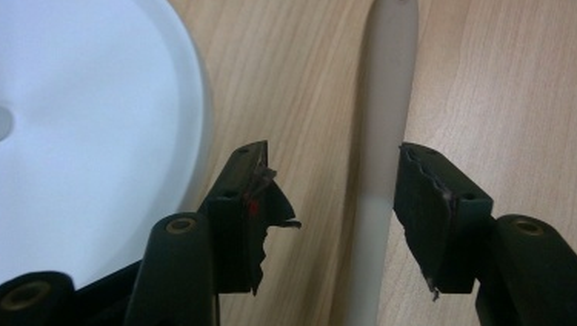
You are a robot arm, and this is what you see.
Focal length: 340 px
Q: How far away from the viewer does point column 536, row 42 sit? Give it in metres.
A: around 0.169 m
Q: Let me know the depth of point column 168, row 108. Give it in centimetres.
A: around 16.7 cm
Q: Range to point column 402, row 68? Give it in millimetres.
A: around 161 mm
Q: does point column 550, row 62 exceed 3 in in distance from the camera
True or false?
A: true
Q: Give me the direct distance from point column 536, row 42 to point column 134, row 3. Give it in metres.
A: around 0.215 m
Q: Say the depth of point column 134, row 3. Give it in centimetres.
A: around 18.0 cm
